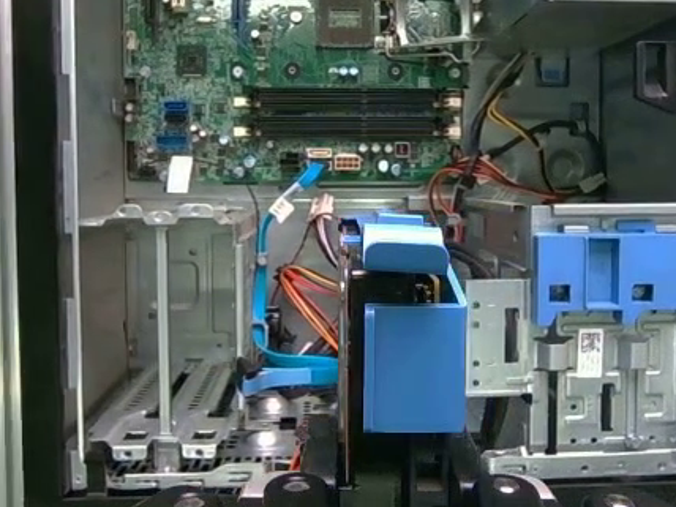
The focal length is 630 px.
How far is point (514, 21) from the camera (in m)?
0.365
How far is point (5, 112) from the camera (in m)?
0.462
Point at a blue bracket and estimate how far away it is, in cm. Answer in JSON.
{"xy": [629, 270], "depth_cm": 30.9}
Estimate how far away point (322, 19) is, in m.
0.445
